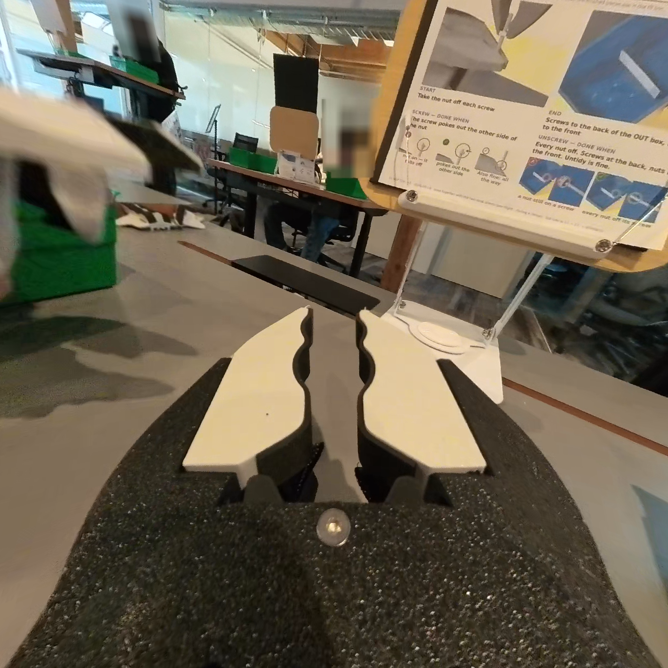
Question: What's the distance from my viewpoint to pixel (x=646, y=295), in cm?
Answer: 219.3 cm

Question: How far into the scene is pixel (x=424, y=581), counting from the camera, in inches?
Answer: 1.7 in

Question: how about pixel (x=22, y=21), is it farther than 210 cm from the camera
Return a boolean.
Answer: true

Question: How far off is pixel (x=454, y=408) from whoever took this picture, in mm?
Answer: 76 mm

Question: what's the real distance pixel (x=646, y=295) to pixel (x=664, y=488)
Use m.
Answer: 2.945 m

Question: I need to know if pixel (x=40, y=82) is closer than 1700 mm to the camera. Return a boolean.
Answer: false

